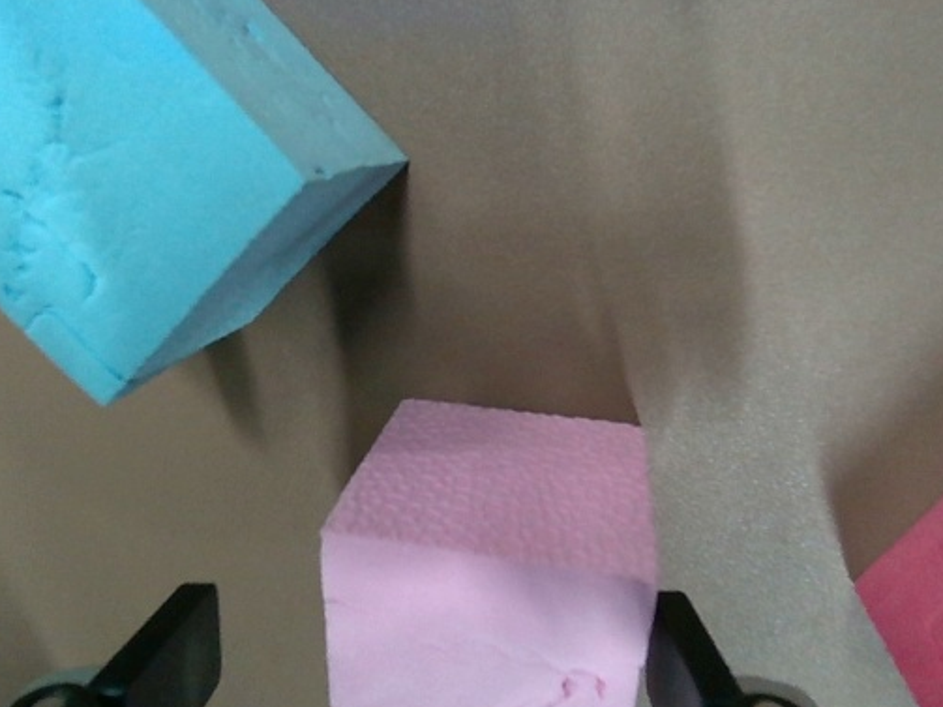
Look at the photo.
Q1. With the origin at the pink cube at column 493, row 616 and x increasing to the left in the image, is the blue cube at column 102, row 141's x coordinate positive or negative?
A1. Positive.

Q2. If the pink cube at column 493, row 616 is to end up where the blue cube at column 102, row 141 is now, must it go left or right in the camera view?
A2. Left.

